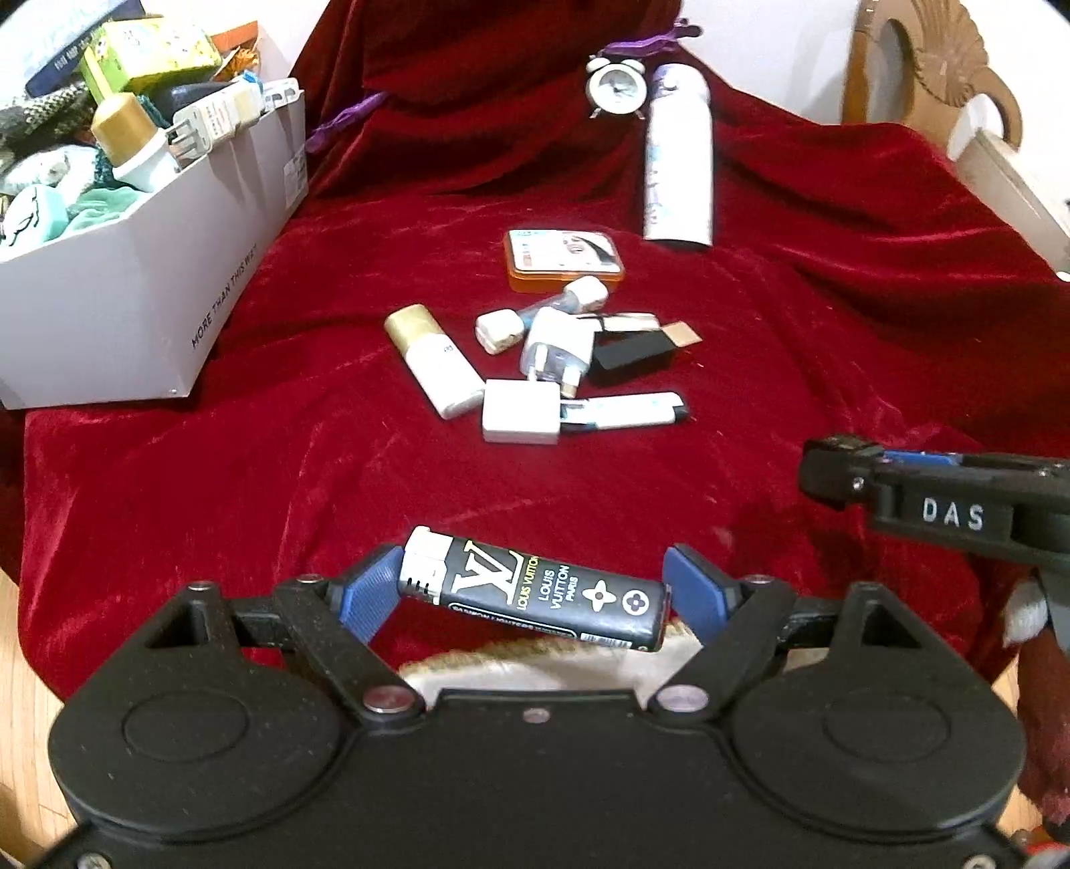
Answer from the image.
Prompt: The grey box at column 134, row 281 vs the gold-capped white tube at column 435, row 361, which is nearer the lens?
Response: The grey box sits closer.

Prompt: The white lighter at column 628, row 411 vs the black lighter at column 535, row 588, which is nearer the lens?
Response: The black lighter sits closer.

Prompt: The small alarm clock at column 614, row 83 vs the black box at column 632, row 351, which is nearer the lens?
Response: The black box sits closer.

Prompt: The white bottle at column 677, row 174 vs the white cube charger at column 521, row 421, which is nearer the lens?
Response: The white cube charger sits closer.

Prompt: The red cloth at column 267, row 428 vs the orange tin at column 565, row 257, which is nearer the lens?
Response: The red cloth sits closer.

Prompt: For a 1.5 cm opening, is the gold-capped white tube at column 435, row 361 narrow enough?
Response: no

